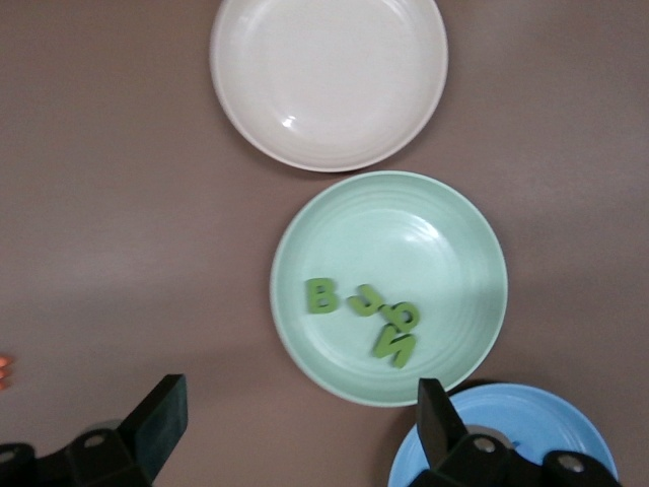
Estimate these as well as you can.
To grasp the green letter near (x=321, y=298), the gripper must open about 24 mm.
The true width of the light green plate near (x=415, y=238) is 197 mm.
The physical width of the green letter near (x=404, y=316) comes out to 26 mm.
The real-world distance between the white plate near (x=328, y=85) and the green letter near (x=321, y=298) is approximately 189 mm.
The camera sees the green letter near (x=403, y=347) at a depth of 345 mm.
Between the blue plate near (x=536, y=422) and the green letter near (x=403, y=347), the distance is 136 mm.
